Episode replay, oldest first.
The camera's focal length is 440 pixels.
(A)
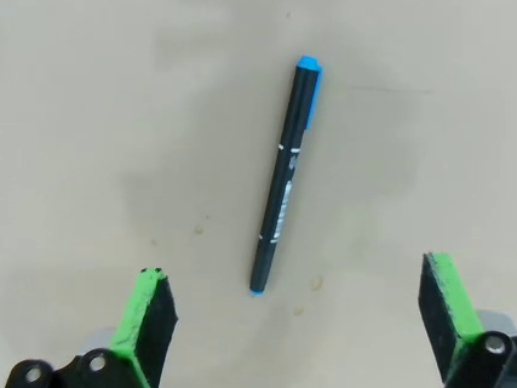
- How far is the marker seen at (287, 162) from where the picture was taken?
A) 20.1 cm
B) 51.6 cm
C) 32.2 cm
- A) 20.1 cm
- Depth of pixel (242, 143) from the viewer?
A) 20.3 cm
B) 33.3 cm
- A) 20.3 cm
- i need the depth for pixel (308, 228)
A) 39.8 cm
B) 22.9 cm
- B) 22.9 cm
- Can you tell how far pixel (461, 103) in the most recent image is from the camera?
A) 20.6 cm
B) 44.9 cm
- A) 20.6 cm
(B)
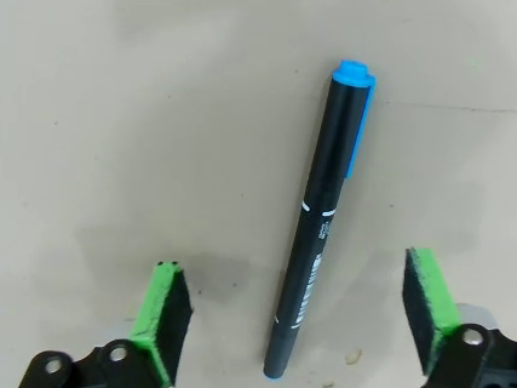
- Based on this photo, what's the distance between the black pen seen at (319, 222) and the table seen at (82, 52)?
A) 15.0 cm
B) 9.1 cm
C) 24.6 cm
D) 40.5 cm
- B) 9.1 cm
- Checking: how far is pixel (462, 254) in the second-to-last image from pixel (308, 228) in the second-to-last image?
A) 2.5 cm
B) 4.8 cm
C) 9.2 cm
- C) 9.2 cm
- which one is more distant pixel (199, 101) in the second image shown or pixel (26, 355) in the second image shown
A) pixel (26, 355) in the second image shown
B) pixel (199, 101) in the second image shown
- A) pixel (26, 355) in the second image shown
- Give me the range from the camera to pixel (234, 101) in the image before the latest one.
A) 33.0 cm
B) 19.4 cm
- B) 19.4 cm
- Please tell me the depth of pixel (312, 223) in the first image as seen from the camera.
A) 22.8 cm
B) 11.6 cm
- A) 22.8 cm
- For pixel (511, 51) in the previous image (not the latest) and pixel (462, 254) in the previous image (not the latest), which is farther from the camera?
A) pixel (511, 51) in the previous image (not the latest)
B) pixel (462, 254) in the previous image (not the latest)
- B) pixel (462, 254) in the previous image (not the latest)
